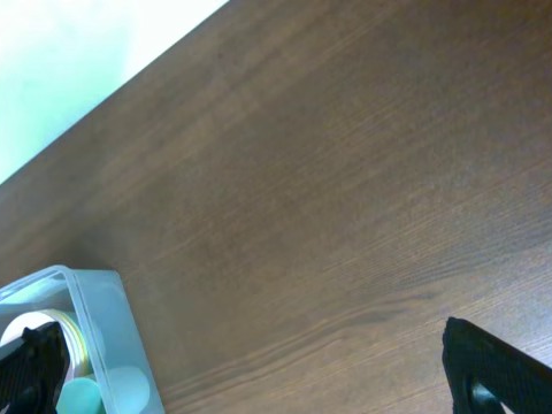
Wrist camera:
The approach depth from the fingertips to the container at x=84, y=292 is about 0.25m.
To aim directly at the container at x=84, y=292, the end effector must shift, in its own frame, down.
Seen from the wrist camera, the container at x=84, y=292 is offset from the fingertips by 0.18m left.
